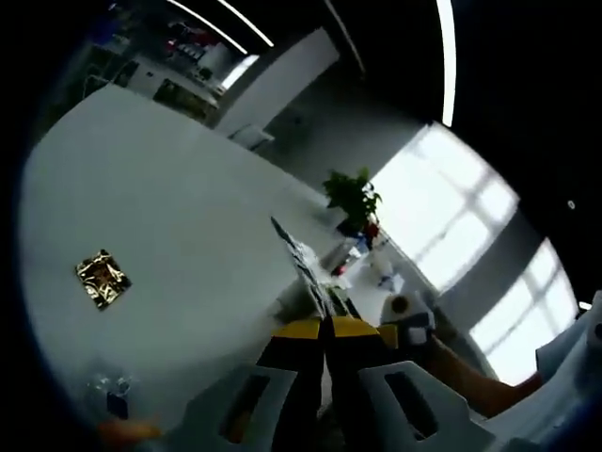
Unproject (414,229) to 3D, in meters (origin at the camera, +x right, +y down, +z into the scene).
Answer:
(1.189, -0.027, 2.340)

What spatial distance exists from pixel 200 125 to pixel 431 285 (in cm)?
269.4

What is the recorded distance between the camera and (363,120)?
106.45 inches

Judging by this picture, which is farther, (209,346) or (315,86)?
(315,86)

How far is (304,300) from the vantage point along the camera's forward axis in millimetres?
302

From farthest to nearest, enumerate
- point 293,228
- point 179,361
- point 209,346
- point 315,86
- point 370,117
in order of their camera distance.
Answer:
1. point 315,86
2. point 370,117
3. point 293,228
4. point 209,346
5. point 179,361

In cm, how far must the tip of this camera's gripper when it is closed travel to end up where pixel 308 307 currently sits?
19.3

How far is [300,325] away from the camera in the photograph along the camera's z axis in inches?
3.90

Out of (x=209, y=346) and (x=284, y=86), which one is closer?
(x=209, y=346)

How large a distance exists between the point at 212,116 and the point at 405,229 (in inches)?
120.87

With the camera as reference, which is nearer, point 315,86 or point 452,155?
point 452,155

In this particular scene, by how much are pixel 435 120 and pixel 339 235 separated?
8.583 feet

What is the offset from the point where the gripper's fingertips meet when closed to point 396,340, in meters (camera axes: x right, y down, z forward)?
(0.075, 0.054, 0.037)

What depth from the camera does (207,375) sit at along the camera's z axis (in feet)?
0.495

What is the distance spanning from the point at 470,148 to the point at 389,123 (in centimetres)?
128.0

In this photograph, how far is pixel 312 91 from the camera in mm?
3037

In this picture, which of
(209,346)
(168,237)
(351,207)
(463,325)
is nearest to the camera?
(209,346)

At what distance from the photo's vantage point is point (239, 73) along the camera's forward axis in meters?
3.553

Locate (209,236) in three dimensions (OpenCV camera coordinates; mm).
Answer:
(-210, 10, 334)

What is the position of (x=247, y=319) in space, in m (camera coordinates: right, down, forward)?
(-0.109, 0.132, 0.264)

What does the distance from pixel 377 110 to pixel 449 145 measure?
1227 mm

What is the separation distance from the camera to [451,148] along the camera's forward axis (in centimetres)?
218.7

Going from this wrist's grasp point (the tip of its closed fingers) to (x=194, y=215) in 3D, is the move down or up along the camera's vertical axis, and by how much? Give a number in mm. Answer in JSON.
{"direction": "up", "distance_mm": 83}

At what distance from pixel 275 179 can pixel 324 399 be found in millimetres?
1013

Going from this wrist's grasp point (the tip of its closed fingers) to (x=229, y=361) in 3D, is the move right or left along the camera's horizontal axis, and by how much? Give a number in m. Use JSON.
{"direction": "left", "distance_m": 0.109}

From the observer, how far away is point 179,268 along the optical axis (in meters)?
0.231

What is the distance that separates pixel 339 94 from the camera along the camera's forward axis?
9.395 ft
